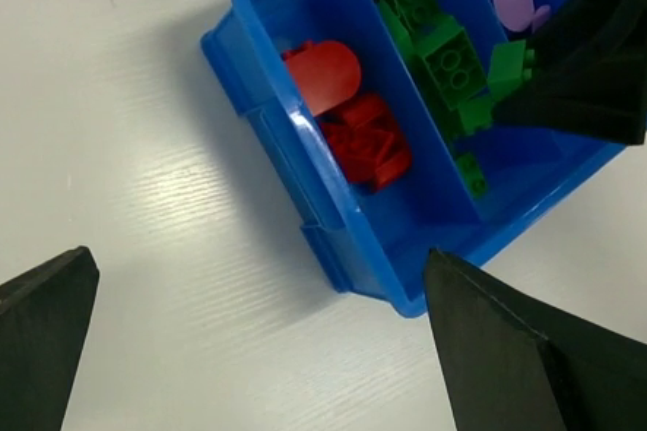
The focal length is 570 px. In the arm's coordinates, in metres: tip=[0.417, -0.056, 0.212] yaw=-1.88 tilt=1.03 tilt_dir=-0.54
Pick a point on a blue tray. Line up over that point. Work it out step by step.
Blue tray: pixel (373, 241)
Where the gripper would land: (150, 261)
Gap right in the image ≈ 0.104 m
Gap up in the image ≈ 0.010 m
Image right, in the arm's axes = (cos(yaw), sin(yaw)) = (cos(-1.88), sin(-1.88)) = (-0.304, -0.953)
Image up, in the arm's axes = (-sin(yaw), cos(yaw)) = (0.953, -0.304)
Move = gap right · image right + gap up · image up = 0.104 · (-0.304, -0.953) + 0.010 · (0.953, -0.304) = (-0.022, -0.102) m
Target = tip + move = (0.417, -0.056) + (-0.022, -0.102) = (0.395, -0.158) m
Distance to move = √((-0.022)² + (-0.102)²) = 0.104 m
Lined up before moving (within 0.02 m)? 0.104 ≥ 0.02, so no
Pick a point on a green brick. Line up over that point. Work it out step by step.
Green brick: pixel (447, 54)
Where the gripper would land: (150, 261)
Gap right in the image ≈ 0.179 m
Gap up in the image ≈ 0.131 m
Image right, in the arm's axes = (cos(yaw), sin(yaw)) = (cos(-1.88), sin(-1.88)) = (-0.304, -0.953)
Image up, in the arm's axes = (-sin(yaw), cos(yaw)) = (0.953, -0.304)
Move = gap right · image right + gap up · image up = 0.179 · (-0.304, -0.953) + 0.131 · (0.953, -0.304) = (0.070, -0.210) m
Target = tip + move = (0.417, -0.056) + (0.070, -0.210) = (0.487, -0.266) m
Distance to move = √(0.070² + (-0.210)²) = 0.221 m
Lined up before moving (within 0.02 m)? 0.221 ≥ 0.02, so no
